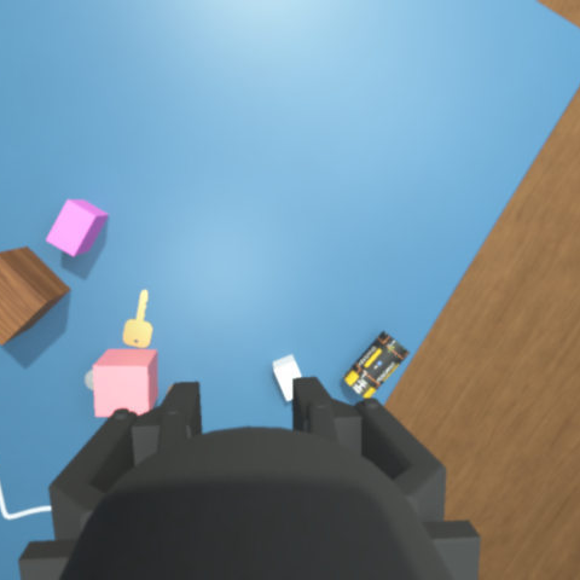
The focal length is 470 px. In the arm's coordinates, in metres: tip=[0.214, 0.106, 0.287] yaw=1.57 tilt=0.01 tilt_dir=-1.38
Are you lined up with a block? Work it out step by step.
Block: at (285, 373)
Where the gripper would land: (244, 277)
Gap right in the picture ≈ 0.037 m
Gap up in the picture ≈ -0.093 m
Picture right, in the arm's axes = (cos(yaw), sin(yaw)) = (cos(1.57), sin(1.57)) = (0.001, 1.000)
Picture up, in the arm's axes = (-sin(yaw), cos(yaw)) = (-1.000, 0.001)
Move = gap right * picture right + gap up * picture up = 0.037 * (0.001, 1.000) + (-0.093) * (-1.000, 0.001) = (0.093, 0.037) m
New position = tip + move = (0.214, 0.106) + (0.093, 0.037) = (0.307, 0.143) m
Distance to move = sqrt(0.093^2 + 0.037^2) = 0.100 m
Lined up (within 0.02 m)? 0.100 >= 0.02, so no
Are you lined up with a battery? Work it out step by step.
Battery: at (376, 365)
Where the gripper would land: (244, 277)
Gap right in the picture ≈ 0.123 m
Gap up in the picture ≈ -0.084 m
Picture right, in the arm's axes = (cos(yaw), sin(yaw)) = (cos(1.57), sin(1.57)) = (0.001, 1.000)
Picture up, in the arm's axes = (-sin(yaw), cos(yaw)) = (-1.000, 0.001)
Move = gap right * picture right + gap up * picture up = 0.123 * (0.001, 1.000) + (-0.084) * (-1.000, 0.001) = (0.084, 0.123) m
New position = tip + move = (0.214, 0.106) + (0.084, 0.123) = (0.298, 0.229) m
Distance to move = sqrt(0.084^2 + 0.123^2) = 0.149 m
Lined up (within 0.02 m)? 0.149 >= 0.02, so no
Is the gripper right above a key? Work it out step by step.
Key: at (138, 326)
Where the gripper would land: (244, 277)
Gap right in the picture ≈ -0.107 m
Gap up in the picture ≈ -0.046 m
Picture right, in the arm's axes = (cos(yaw), sin(yaw)) = (cos(1.57), sin(1.57)) = (0.001, 1.000)
Picture up, in the arm's axes = (-sin(yaw), cos(yaw)) = (-1.000, 0.001)
Move = gap right * picture right + gap up * picture up = -0.107 * (0.001, 1.000) + (-0.046) * (-1.000, 0.001) = (0.046, -0.107) m
New position = tip + move = (0.214, 0.106) + (0.046, -0.107) = (0.260, -0.001) m
Distance to move = sqrt(0.046^2 + (-0.107)^2) = 0.116 m
Lined up (within 0.02 m)? 0.116 >= 0.02, so no
